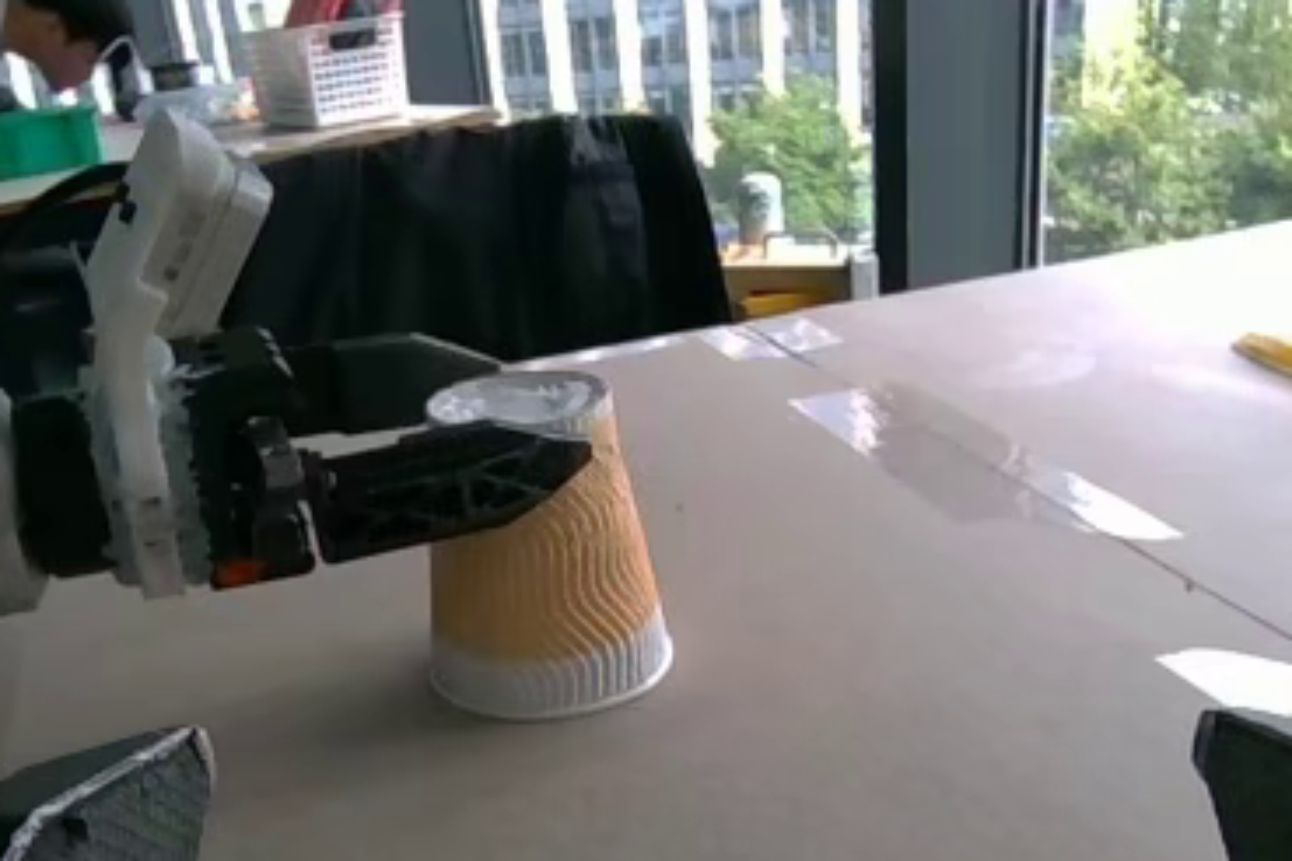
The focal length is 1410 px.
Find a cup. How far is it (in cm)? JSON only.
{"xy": [547, 628], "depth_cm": 40.1}
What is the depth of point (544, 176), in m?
1.03
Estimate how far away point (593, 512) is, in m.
0.39
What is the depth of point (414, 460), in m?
0.35
